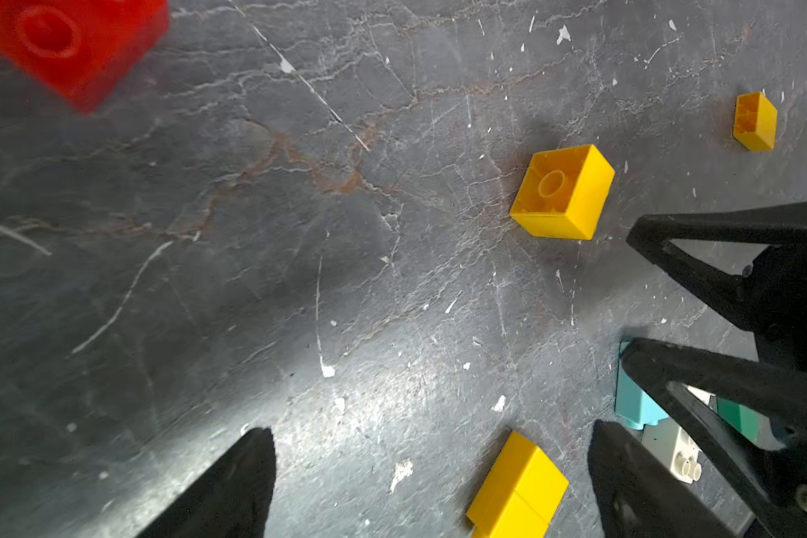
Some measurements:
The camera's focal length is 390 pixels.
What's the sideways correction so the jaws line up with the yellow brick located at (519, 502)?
right: 3.5 cm
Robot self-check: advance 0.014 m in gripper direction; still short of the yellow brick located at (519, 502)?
yes
